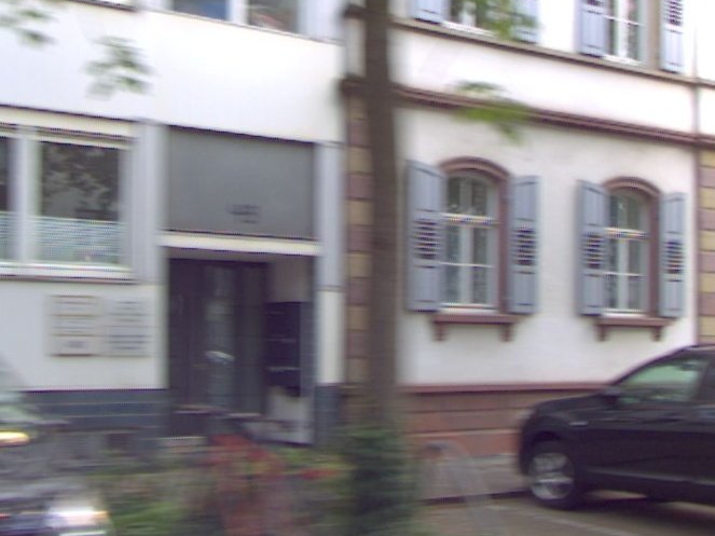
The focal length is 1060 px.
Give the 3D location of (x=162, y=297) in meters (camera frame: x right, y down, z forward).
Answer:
(-2.40, 0.34, 12.80)

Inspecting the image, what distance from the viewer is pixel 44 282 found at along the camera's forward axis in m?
10.8

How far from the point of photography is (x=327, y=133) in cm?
1303

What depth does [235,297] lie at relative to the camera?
13357 mm

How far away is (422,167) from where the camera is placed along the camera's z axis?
541 inches

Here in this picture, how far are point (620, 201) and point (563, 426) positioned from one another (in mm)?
7159

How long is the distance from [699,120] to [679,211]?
4.64ft

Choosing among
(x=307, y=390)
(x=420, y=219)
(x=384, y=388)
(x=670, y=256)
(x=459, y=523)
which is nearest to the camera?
(x=384, y=388)

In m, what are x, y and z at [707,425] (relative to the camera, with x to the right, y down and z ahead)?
(2.91, 1.28, 9.19)

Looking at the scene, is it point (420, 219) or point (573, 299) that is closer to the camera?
point (420, 219)

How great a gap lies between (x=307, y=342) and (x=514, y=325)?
3.34 m

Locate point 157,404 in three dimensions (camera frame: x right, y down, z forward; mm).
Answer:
(-2223, 1461, 11567)

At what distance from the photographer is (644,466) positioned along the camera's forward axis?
381 inches

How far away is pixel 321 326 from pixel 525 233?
3.52 meters

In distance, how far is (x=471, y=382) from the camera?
46.3 ft

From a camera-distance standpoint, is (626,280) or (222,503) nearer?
(222,503)

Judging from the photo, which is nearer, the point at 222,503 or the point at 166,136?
the point at 222,503

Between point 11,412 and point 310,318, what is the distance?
760 cm

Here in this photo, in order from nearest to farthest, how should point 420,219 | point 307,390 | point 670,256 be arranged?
point 307,390, point 420,219, point 670,256

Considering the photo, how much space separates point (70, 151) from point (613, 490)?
7.41 meters

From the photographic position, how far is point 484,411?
14.3 m

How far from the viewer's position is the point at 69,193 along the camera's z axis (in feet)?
43.0

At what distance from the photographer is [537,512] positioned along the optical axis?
9.71 meters
